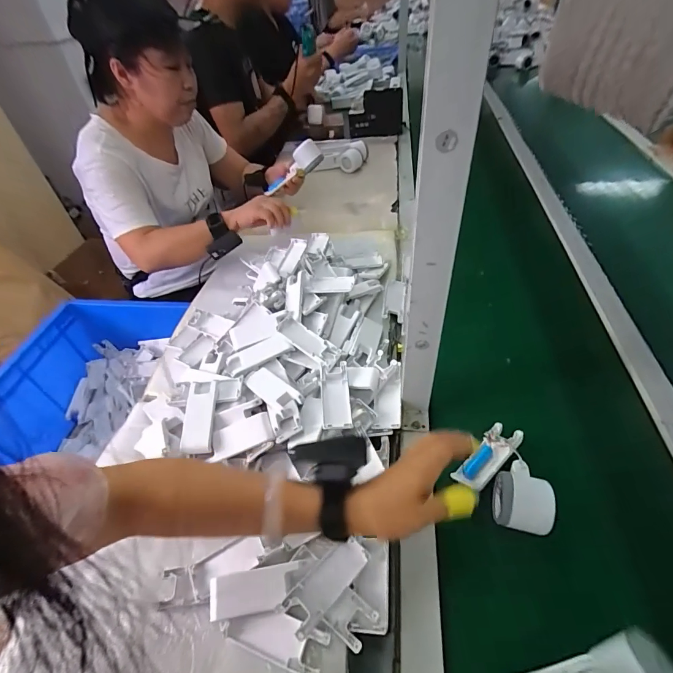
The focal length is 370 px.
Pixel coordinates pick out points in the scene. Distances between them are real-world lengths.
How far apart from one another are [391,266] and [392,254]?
1.44 inches

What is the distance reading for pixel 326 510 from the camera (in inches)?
12.68

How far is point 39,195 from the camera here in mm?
847

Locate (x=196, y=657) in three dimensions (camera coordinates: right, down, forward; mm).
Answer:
(-141, 323, 377)

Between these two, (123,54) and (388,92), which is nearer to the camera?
(123,54)

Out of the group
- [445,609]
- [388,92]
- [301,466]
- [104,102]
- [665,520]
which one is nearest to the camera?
[301,466]

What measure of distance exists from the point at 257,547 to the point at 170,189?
82.7cm

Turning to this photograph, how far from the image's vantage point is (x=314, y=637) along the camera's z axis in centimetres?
36.5

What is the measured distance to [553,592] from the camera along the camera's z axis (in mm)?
378

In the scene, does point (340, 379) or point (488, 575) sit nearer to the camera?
point (488, 575)

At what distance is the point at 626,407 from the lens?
1.695ft

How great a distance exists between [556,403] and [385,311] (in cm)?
30.2

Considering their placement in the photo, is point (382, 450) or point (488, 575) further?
point (382, 450)

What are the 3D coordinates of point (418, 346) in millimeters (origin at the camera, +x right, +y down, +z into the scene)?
(99, 12, 449)

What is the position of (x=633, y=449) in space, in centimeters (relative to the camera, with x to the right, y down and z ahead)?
(39.6, 15.1, 49.9)

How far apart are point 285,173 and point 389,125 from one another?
1.804 ft

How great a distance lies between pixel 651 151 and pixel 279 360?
48.19 inches

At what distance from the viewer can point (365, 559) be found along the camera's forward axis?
408mm

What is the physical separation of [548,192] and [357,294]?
62.2 cm

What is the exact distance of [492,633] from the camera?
0.373 m

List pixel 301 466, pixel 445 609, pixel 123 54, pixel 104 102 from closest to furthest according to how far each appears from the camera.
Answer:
pixel 301 466 < pixel 445 609 < pixel 123 54 < pixel 104 102

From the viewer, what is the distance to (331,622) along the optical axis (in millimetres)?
377

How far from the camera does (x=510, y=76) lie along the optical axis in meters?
1.742
